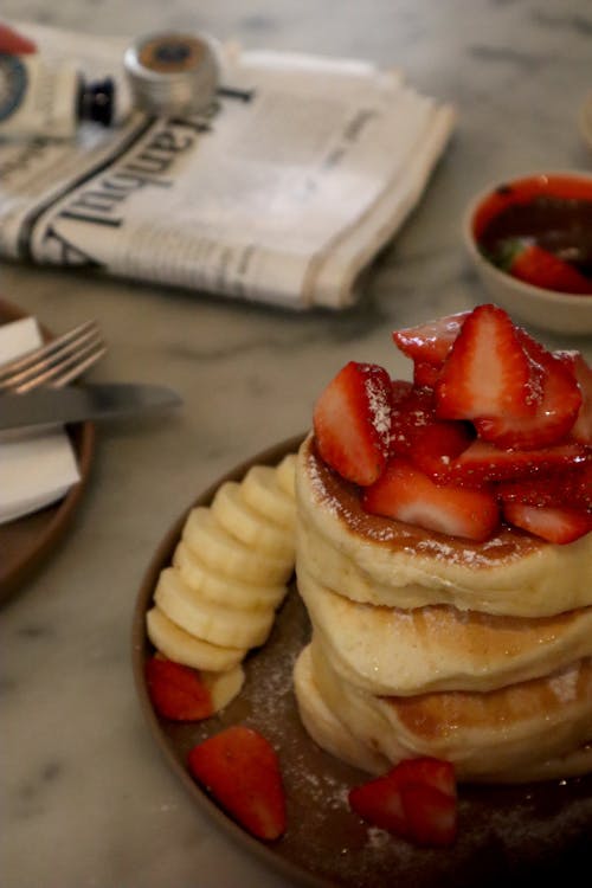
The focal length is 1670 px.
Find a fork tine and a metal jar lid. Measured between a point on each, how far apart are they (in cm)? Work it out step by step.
Fork tine: pixel (65, 368), depth ≈ 53.6 cm
Metal jar lid: pixel (173, 74), depth ≈ 65.8 cm
Offset in the image plane ≈ 12.4 cm
Depth offset = 65.8 - 53.6 = 12.2 cm
Straight-line distance = √(offset in the image plane² + depth offset²) = √(12.4² + 12.2²) = 17.4 cm
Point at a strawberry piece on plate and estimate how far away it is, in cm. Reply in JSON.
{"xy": [431, 502], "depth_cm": 39.1}
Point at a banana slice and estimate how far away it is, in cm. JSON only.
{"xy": [210, 615], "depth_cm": 44.6}
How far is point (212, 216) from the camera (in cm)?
60.8
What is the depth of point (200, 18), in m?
0.77
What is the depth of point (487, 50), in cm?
72.4
